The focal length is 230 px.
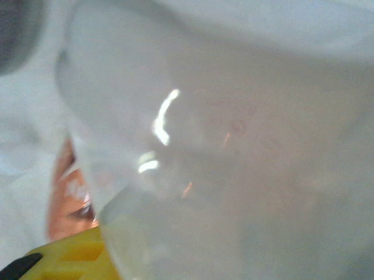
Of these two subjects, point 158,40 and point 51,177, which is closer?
point 158,40

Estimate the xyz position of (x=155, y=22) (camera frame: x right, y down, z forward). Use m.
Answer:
(-0.019, -0.077, 0.148)

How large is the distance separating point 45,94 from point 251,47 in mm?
185

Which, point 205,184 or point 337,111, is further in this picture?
point 205,184

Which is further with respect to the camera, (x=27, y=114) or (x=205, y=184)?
(x=27, y=114)

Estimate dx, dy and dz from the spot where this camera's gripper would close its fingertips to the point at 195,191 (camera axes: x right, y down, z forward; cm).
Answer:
(0.7, 0.3, 7.9)

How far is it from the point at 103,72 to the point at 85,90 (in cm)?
2.5

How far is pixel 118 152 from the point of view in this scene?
7.33 inches

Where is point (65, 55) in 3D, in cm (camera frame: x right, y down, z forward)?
(-9.6, -6.9, 18.5)

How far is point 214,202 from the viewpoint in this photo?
170 millimetres

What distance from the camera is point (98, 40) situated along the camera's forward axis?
0.553ft

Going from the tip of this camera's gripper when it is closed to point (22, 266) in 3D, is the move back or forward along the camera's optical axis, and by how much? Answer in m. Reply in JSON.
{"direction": "back", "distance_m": 0.036}

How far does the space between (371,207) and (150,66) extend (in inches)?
6.78

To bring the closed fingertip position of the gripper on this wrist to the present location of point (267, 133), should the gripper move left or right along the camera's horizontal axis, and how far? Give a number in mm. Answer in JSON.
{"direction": "right", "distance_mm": 53}

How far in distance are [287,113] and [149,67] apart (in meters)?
0.10

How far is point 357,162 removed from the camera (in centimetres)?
13.8

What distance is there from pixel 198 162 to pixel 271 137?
5.6 centimetres

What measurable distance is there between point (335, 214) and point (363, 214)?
0.01 m

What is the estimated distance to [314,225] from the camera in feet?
0.53

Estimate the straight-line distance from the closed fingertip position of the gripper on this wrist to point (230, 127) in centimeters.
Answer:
8.5

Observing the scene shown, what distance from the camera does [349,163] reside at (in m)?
0.14

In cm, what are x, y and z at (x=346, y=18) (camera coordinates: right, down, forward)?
(8.1, -6.1, 11.4)

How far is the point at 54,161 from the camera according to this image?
24.7cm

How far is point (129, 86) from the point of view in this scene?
175 millimetres

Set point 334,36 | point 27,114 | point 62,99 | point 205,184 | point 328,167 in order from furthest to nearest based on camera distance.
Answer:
point 27,114 → point 62,99 → point 205,184 → point 328,167 → point 334,36

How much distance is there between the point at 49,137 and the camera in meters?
0.23

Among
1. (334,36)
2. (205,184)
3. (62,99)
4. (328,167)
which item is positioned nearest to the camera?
(334,36)
